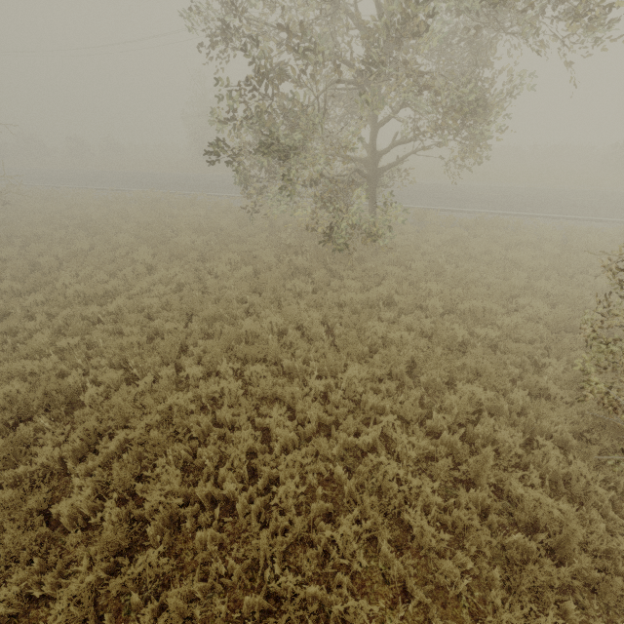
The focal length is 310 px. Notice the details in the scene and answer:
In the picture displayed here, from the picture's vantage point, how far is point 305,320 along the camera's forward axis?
826 centimetres

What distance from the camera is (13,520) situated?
446 centimetres

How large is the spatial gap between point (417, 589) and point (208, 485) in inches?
118

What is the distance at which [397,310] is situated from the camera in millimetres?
8867

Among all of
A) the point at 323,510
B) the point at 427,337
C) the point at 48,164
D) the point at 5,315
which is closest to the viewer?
the point at 323,510

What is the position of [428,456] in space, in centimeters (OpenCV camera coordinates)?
(196, 244, 526)

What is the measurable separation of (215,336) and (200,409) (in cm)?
192

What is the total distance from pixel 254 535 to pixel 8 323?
8.52 m

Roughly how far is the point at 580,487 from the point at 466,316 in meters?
4.52

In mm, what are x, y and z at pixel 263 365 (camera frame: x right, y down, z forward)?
(-1009, 1111, 6523)

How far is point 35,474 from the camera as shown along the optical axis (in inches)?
181

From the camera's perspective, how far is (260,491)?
190 inches

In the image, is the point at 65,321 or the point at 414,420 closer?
the point at 414,420

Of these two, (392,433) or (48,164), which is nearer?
(392,433)

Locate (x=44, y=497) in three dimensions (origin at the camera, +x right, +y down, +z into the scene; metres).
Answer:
(-4.12, 2.86, 4.81)

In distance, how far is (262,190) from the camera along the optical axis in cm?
1184

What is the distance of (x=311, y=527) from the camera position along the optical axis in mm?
4266

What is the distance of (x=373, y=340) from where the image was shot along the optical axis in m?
7.55

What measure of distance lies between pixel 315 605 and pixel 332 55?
1074 cm

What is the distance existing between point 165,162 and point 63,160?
42.5ft

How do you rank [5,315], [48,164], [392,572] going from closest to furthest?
1. [392,572]
2. [5,315]
3. [48,164]

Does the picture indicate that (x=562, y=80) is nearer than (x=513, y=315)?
No

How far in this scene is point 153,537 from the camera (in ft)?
13.7
